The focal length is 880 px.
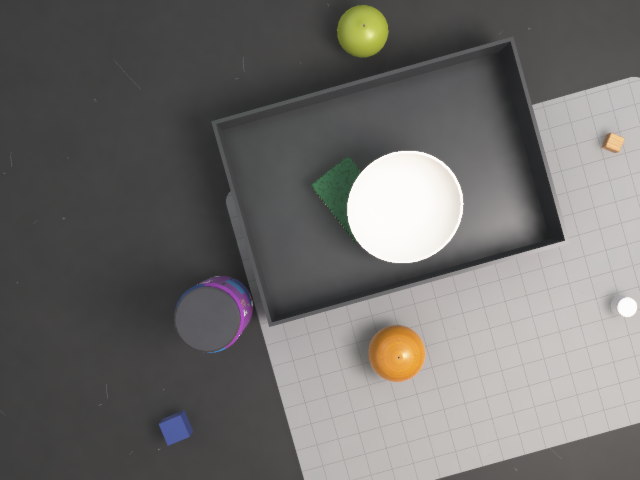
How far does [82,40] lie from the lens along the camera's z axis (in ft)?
3.729

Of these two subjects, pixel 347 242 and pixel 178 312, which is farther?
pixel 347 242

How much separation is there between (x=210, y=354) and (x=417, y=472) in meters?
0.312

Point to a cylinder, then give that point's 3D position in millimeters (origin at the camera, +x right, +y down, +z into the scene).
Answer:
(624, 306), at (387, 84, 1112)

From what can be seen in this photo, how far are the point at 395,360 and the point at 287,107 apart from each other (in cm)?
34.1

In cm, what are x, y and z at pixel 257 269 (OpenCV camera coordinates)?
(-7.7, 3.6, 107.5)

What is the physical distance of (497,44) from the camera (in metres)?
1.059

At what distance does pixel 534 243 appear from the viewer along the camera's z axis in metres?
1.137

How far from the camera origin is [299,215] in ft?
3.729

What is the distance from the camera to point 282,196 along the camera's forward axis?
1.136 metres

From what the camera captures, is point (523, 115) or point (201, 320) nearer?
point (201, 320)

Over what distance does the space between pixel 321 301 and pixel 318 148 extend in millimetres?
199

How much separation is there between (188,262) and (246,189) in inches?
4.80

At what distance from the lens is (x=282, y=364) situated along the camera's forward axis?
1144mm

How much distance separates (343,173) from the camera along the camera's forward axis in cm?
111.1

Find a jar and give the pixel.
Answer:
(213, 314)

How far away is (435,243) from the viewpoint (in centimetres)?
109.4

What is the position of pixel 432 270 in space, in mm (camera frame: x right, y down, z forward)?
(146, 40, 1138)
